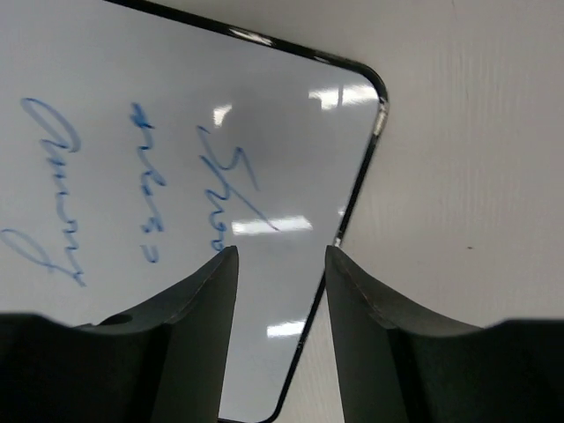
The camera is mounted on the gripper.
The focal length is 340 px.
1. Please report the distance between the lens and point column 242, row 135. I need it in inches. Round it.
8 inches.
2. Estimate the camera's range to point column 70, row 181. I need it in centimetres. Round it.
21 centimetres.
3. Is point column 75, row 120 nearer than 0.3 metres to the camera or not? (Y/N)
Y.
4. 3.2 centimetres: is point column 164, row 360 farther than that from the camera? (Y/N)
Y.
